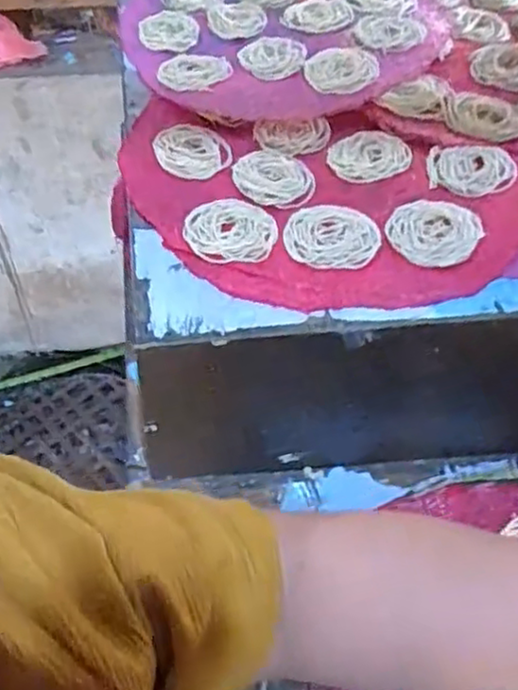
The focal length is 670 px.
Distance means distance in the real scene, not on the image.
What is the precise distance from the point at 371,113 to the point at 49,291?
3.280 ft

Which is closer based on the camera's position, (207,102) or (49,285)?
(207,102)

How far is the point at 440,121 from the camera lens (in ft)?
2.083

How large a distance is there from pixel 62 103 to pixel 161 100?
0.509 m

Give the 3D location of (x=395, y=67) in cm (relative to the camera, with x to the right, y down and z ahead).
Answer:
(13.2, -27.6, 67.0)

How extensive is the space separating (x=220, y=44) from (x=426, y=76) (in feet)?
0.709

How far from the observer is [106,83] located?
1.056 meters

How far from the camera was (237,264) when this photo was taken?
1.732ft

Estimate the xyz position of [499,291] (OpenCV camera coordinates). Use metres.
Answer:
(0.178, -0.043, 0.531)

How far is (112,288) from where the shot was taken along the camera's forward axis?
1.490 metres

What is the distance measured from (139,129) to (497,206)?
1.055 feet

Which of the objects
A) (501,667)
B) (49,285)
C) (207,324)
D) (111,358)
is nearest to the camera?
(501,667)

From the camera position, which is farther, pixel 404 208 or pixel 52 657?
pixel 404 208

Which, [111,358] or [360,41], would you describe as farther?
[111,358]

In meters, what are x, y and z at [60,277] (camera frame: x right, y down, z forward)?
(-0.434, -0.151, 1.420)

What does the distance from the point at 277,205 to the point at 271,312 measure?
11.7 cm

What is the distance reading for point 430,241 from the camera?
552 mm

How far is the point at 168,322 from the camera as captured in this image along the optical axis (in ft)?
1.608

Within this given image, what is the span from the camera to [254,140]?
626mm

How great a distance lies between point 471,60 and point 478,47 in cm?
3.1

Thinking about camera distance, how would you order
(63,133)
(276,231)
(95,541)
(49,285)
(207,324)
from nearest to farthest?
(95,541) < (207,324) < (276,231) < (63,133) < (49,285)

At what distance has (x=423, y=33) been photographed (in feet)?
2.318

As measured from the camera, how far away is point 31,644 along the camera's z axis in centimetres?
21.6
